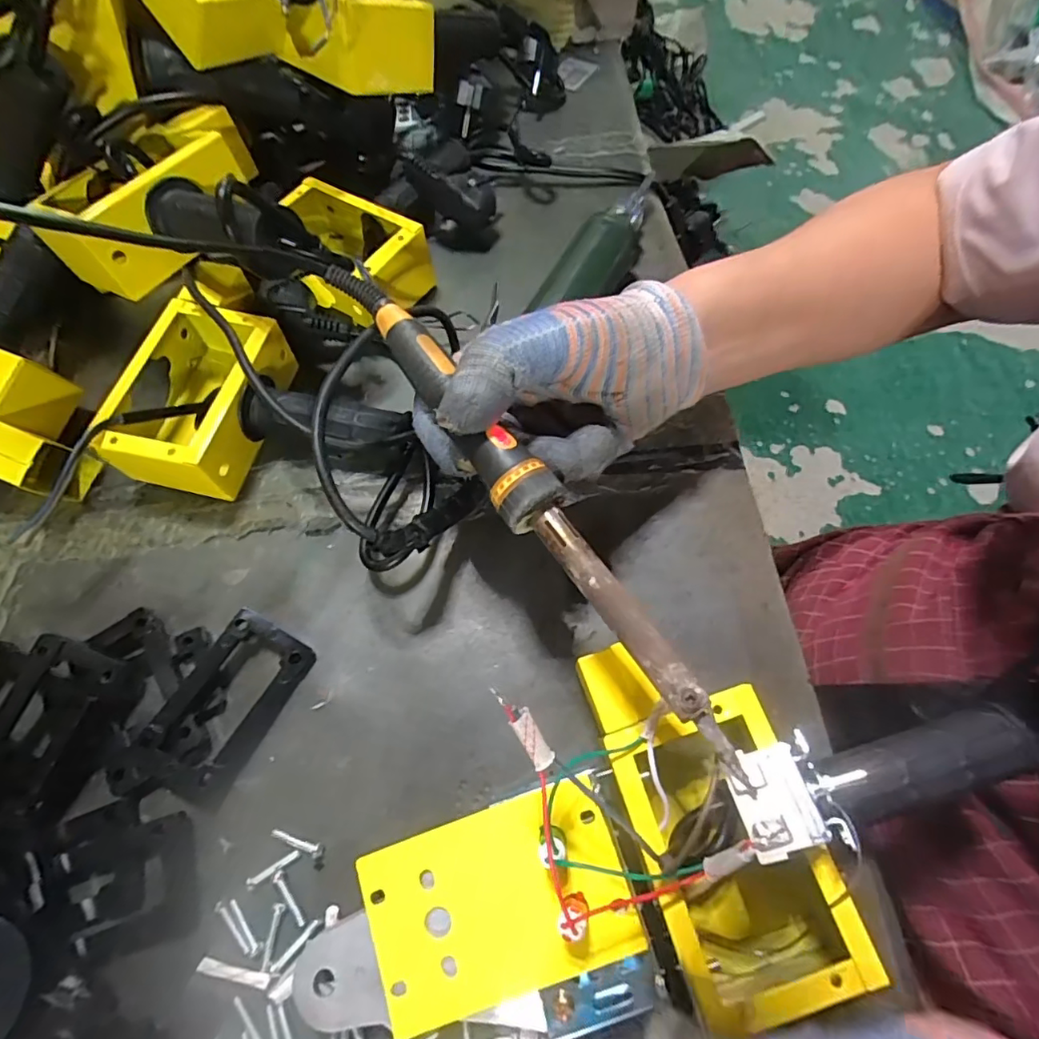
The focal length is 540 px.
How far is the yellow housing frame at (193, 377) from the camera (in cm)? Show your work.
Edge pixels: (235, 311), (153, 485)
True size ≈ 10.9 cm
Size in pixels = √((235 − 153)² + (485 − 311)²) = 192 px
Distance = focal length × true size ÷ size in pixels = 540 × 10.9 ÷ 192 = 30.7 cm
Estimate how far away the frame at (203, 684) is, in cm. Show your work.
Edge pixels: (277, 626), (167, 789)
True size ≈ 9.1 cm
Size in pixels = √((277 − 167)² + (789 − 626)²) = 197 px
Distance = focal length × true size ÷ size in pixels = 540 × 9.1 ÷ 197 = 24.9 cm
